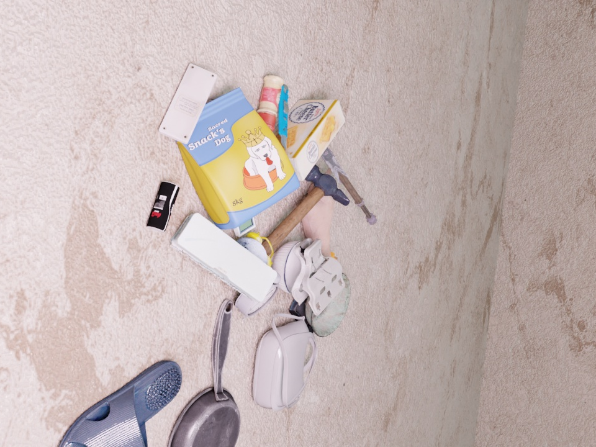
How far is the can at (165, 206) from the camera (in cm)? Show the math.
Edge pixels: (171, 182), (155, 228)
Actual size ≈ 7.9 cm
Size in the image = √((171 − 155)² + (228 − 182)²) = 49 px
Focal length ≈ 570 px
Distance = focal length × actual size / size in the image = 570 × 7.9 / 49 = 91.9 cm
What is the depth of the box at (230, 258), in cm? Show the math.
Edge pixels: (180, 226), (271, 290)
Actual size ≈ 19.6 cm
Size in the image = √((271 − 180)² + (290 − 226)²) = 111 px
Distance = focal length × actual size / size in the image = 570 × 19.6 / 111 = 100.6 cm
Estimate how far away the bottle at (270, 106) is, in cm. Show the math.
Edge pixels: (278, 76), (270, 128)
Actual size ≈ 10.5 cm
Size in the image = √((278 − 270)² + (128 − 76)²) = 53 px
Distance = focal length × actual size / size in the image = 570 × 10.5 / 53 = 112.9 cm
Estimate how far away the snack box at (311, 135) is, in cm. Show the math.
Edge pixels: (338, 100), (292, 166)
Actual size ≈ 16.6 cm
Size in the image = √((338 − 292)² + (166 − 100)²) = 80 px
Distance = focal length × actual size / size in the image = 570 × 16.6 / 80 = 118.3 cm
